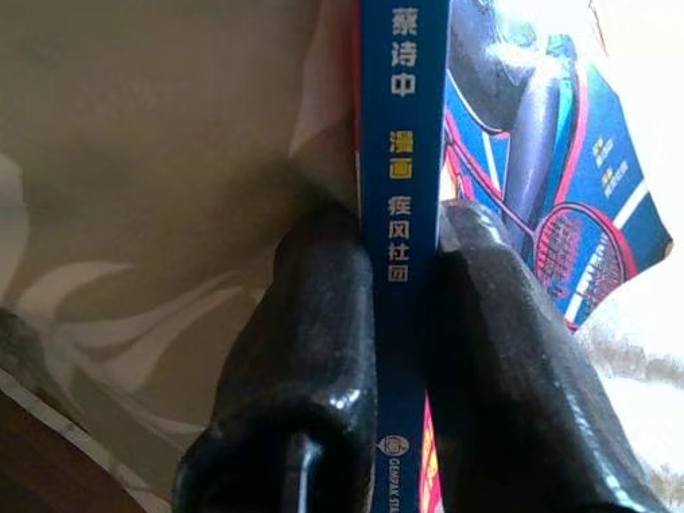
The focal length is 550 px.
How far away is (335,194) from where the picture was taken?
87mm

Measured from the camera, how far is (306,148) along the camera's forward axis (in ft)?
0.270

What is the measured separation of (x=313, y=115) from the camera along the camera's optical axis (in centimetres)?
8.0

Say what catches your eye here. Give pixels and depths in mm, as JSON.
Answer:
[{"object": "comic book", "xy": [403, 216], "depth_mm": 77}]

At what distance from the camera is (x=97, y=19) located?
81mm

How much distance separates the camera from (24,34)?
0.082 m

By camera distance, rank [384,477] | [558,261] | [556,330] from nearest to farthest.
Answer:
[556,330] < [384,477] < [558,261]

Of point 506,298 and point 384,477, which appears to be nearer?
point 506,298

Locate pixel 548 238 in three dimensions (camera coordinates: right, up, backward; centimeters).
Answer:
(5.6, 0.5, -14.4)

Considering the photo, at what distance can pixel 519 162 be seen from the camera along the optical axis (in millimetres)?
130

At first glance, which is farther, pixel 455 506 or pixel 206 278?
pixel 206 278

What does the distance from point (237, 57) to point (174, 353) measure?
5.8 centimetres

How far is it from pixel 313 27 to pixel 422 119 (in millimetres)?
20

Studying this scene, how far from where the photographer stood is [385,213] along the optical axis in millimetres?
77

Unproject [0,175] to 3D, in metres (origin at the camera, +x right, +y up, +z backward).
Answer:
(-0.055, 0.013, -0.090)

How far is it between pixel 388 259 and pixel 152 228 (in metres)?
0.041

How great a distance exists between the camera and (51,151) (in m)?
0.087
